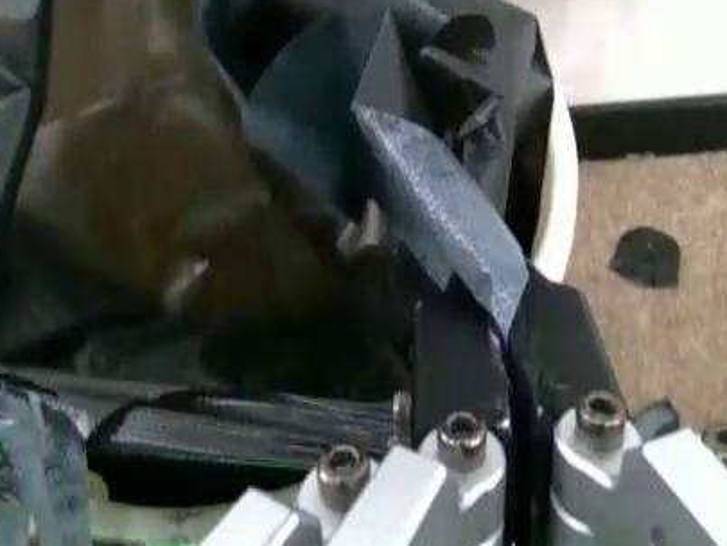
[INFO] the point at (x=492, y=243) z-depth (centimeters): 11.7
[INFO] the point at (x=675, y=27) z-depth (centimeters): 55.7
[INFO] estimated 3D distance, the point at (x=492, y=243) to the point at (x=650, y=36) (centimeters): 55.2
